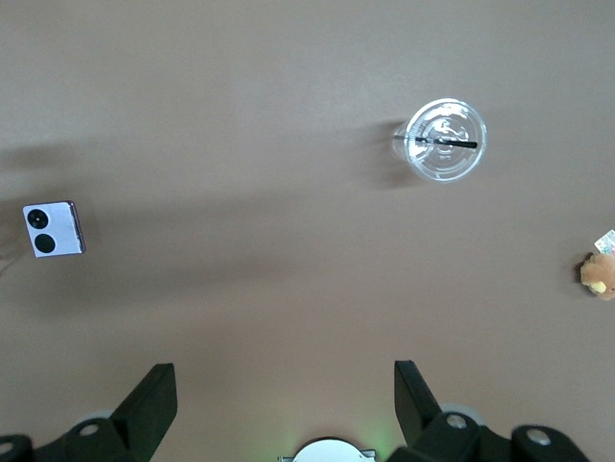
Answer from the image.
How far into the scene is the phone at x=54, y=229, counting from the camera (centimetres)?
57.7 centimeters
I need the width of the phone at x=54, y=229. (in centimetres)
7.8 centimeters
